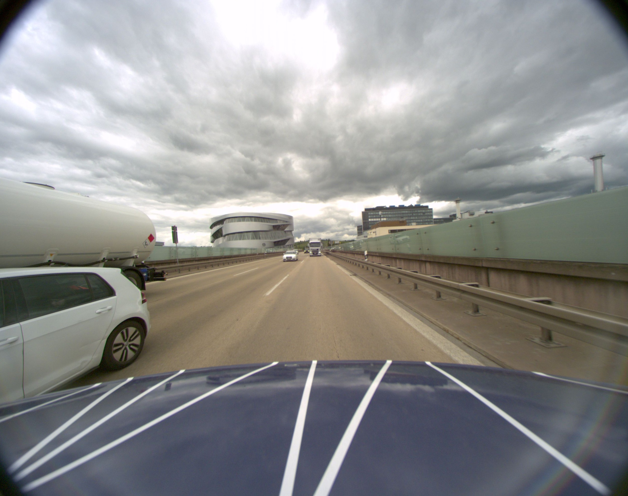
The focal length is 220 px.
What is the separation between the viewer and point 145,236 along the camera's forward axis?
795 cm

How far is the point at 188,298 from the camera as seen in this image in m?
8.14

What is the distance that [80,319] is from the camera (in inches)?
101

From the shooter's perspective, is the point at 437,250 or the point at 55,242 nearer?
the point at 55,242

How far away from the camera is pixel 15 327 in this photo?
2.06 m

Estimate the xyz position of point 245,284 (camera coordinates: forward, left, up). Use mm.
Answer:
(10841, 3416, -1694)

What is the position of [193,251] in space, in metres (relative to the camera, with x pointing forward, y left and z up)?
(19.80, 10.96, -0.07)

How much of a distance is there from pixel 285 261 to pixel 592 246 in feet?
90.8

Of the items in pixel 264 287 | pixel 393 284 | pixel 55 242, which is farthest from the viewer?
pixel 264 287

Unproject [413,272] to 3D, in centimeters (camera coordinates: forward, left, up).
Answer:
(933, -416, -92)

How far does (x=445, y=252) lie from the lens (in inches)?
276

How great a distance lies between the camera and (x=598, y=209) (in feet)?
10.2

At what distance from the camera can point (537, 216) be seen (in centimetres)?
390

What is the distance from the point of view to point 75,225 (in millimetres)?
5647

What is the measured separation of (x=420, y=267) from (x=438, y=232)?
203 centimetres

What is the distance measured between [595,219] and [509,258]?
1.61 meters

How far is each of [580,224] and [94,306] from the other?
700cm

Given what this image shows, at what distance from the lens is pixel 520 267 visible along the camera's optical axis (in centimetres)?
438

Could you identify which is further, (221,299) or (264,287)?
(264,287)

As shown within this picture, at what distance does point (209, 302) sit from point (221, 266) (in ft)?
57.7

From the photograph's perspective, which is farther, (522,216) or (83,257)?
(83,257)

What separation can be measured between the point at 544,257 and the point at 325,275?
10256mm

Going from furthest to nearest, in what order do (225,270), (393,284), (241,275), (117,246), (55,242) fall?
(225,270)
(241,275)
(393,284)
(117,246)
(55,242)
